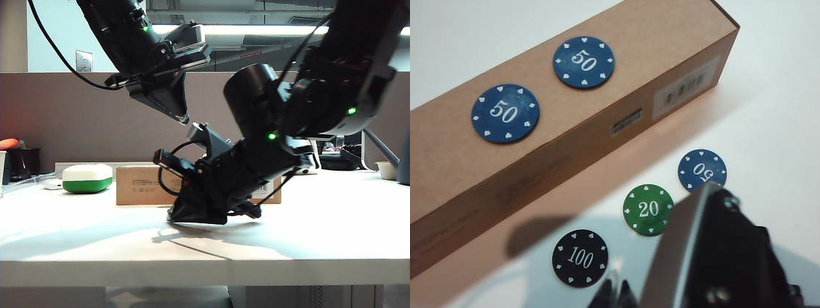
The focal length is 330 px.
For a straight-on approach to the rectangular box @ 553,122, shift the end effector 0.049 m to the left and 0.002 m up.
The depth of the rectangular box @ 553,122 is 0.202 m.
